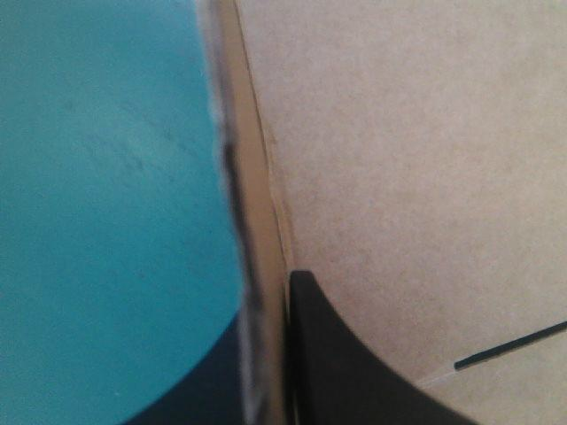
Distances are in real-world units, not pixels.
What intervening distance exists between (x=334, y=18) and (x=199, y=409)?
0.617ft

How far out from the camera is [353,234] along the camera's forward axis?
23.6 cm

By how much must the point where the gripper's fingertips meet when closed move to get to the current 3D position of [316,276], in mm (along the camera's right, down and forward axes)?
(19, 18, 130)

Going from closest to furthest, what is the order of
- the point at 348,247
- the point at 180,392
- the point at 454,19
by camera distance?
the point at 180,392 < the point at 454,19 < the point at 348,247

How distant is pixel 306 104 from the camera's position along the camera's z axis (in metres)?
0.223

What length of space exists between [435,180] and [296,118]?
7.6 cm

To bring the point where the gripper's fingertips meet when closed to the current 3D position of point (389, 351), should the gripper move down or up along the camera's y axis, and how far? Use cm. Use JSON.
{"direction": "down", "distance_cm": 6.0}

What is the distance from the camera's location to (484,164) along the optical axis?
0.679 ft

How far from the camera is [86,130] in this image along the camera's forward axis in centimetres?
25.7

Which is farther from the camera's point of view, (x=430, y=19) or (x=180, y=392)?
(x=430, y=19)

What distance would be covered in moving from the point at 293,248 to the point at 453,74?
4.77 inches

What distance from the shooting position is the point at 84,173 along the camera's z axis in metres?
0.264

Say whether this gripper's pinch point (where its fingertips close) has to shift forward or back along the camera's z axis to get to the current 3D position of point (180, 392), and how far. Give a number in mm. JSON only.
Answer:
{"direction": "back", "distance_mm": 53}

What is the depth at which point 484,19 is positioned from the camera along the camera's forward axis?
0.191m

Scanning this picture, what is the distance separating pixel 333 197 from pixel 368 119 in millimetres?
45

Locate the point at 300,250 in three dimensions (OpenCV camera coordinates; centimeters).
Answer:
(1.2, 3.4, 24.8)

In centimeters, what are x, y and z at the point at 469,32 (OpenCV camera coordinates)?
(8.3, -7.0, 19.4)

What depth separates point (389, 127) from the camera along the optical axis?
0.215 metres

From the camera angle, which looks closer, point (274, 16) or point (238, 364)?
point (238, 364)

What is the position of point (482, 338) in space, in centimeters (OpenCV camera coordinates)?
(10.6, 7.8, 23.2)

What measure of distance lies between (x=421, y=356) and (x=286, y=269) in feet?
0.290

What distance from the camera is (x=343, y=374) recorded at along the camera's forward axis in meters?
0.071

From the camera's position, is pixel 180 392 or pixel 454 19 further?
pixel 454 19

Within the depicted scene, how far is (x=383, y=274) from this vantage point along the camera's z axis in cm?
23.8

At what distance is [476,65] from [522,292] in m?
0.114

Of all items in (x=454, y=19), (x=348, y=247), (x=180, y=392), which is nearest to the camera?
(x=180, y=392)

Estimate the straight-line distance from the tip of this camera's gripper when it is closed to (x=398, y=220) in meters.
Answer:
0.123
